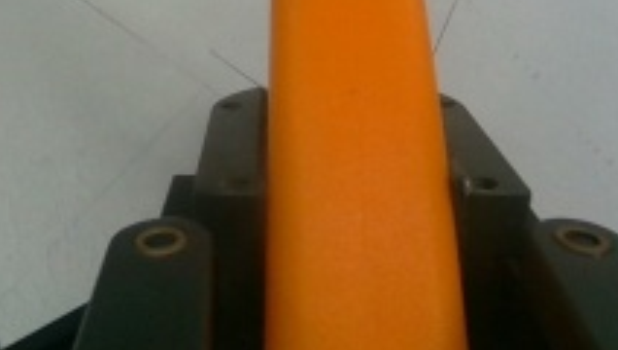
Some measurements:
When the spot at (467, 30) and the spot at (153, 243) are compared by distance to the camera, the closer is the spot at (153, 243).
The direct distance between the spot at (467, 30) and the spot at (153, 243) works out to 0.170 meters.
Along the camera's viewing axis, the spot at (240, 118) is 0.097 meters out.
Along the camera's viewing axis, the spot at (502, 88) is 0.208 meters out.
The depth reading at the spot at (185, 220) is 0.076 meters.
